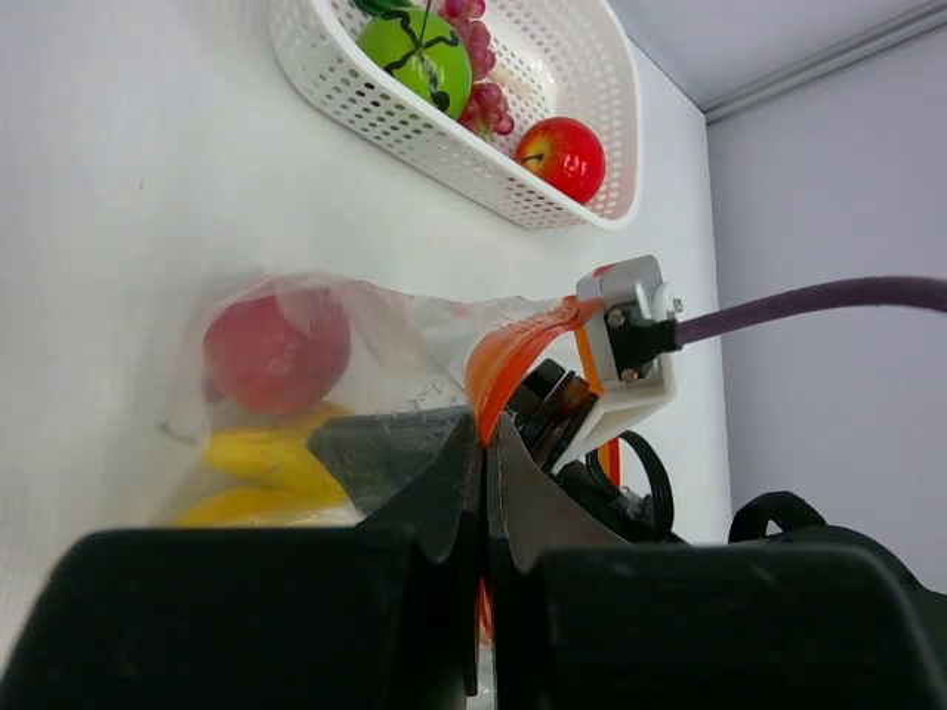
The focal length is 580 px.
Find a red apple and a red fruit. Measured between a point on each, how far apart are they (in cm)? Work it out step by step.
Red apple: pixel (570, 154), depth ≈ 49.0 cm
Red fruit: pixel (277, 348), depth ≈ 32.8 cm
Difference across the image ≈ 25.4 cm
Depth difference = 49.0 - 32.8 = 16.2 cm
Straight-line distance = √(difference across the image² + depth difference²) = √(25.4² + 16.2²) = 30.1 cm
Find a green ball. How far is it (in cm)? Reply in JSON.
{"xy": [418, 36], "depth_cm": 36.3}
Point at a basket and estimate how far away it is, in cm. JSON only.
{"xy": [444, 148], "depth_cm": 40.5}
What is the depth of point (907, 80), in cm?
75.2
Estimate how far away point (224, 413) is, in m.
0.321
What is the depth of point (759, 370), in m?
0.825
